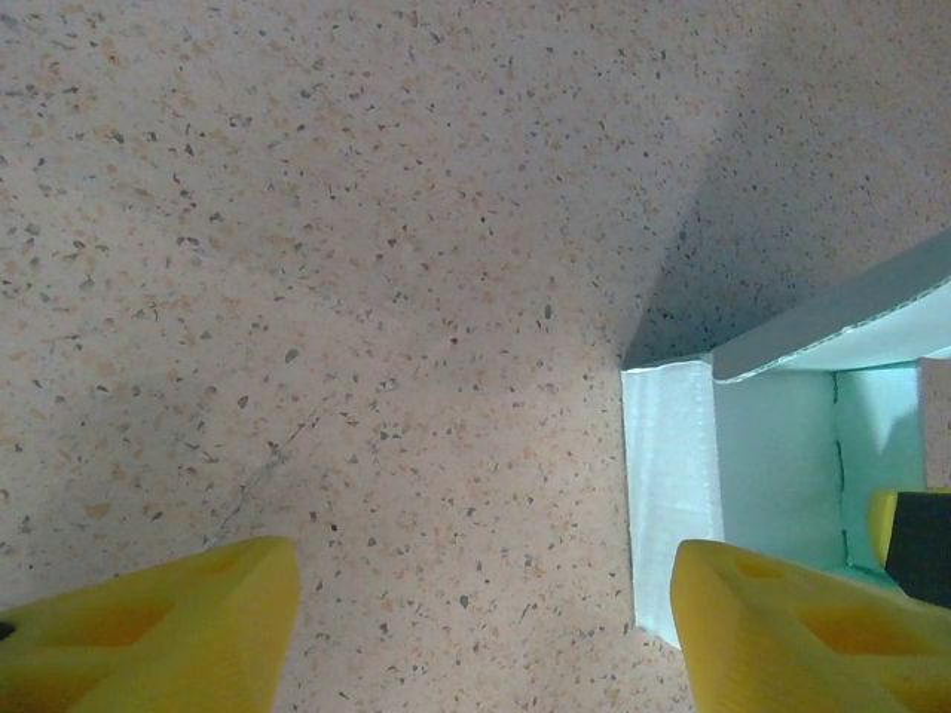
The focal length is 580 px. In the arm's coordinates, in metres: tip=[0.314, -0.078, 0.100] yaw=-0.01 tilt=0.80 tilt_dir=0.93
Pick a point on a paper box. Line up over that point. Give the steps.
Paper box: pixel (761, 438)
Where the gripper would land: (326, 508)
Error right in the image ≈ 0.204 m
Error up in the image ≈ 0.021 m
Image right, in the arm's axes = (cos(yaw), sin(yaw)) = (cos(-0.01), sin(-0.01)) = (1.000, -0.010)
Image up, in the arm's axes = (-sin(yaw), cos(yaw)) = (0.010, 1.000)
Move = error right × image right + error up × image up = 0.204 × (1.000, -0.010) + 0.021 × (0.010, 1.000) = (0.204, 0.019) m
New position = tip + move = (0.314, -0.078) + (0.204, 0.019) = (0.518, -0.059) m
Distance to move = √(0.204² + 0.019²) = 0.205 m
Lined up before the move (within 0.02 m)? 0.205 ≥ 0.02, so no
